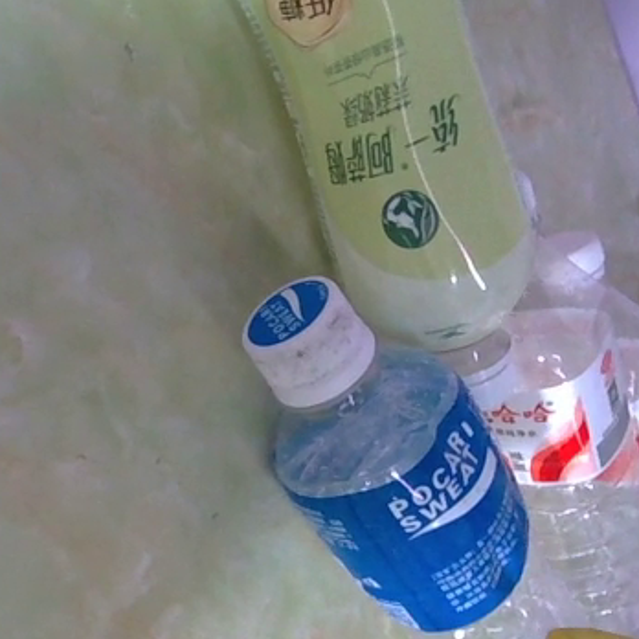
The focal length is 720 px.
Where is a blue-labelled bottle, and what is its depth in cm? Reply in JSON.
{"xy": [390, 465], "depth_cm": 19.1}
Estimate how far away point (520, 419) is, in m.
0.280
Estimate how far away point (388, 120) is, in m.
0.193
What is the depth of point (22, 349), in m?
0.166
